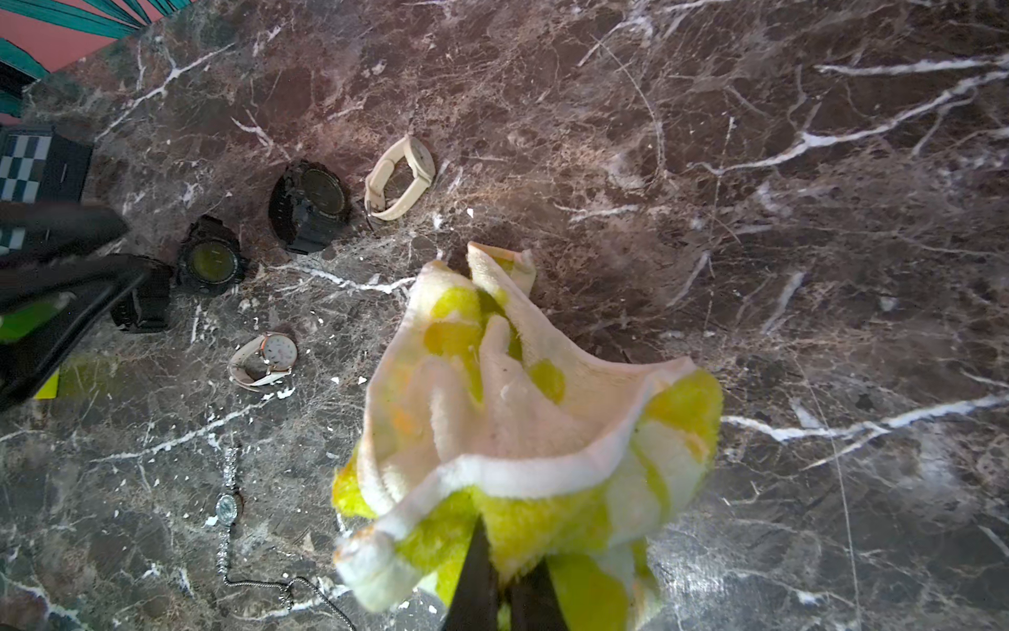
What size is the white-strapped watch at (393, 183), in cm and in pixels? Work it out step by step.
Physical span ≈ 7.1 cm
Edge pixels: (369, 212), (425, 147)
Span in pixels = √((425 - 369)² + (212 - 147)²) = 86 px
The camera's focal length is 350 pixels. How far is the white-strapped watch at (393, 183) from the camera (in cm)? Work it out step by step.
Depth = focal length · physical span / span in pixels = 350 · 7.1 / 86 = 28.9 cm
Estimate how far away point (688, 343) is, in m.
0.234
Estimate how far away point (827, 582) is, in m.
0.200
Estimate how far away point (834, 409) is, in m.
0.207
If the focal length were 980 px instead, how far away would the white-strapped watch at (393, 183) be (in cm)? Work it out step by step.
Depth = focal length · physical span / span in pixels = 980 · 7.1 / 86 = 80.9 cm
